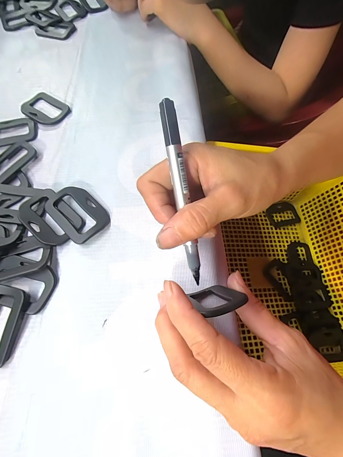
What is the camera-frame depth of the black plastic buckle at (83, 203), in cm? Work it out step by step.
Edge pixels: (58, 191), (96, 234)
Physical span across the view ≈ 5.6 cm
Span in the image = √((96 − 58)² + (234 − 191)²) = 57 px
Focal length ≈ 230 px
Depth = focal length × physical span / span in the image = 230 × 5.6 / 57 = 22.6 cm
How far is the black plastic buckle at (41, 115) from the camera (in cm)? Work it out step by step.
Edge pixels: (27, 100), (62, 120)
Physical span across the view ≈ 5.1 cm
Span in the image = √((62 − 27)² + (120 − 100)²) = 40 px
Depth = focal length × physical span / span in the image = 230 × 5.1 / 40 = 29.3 cm
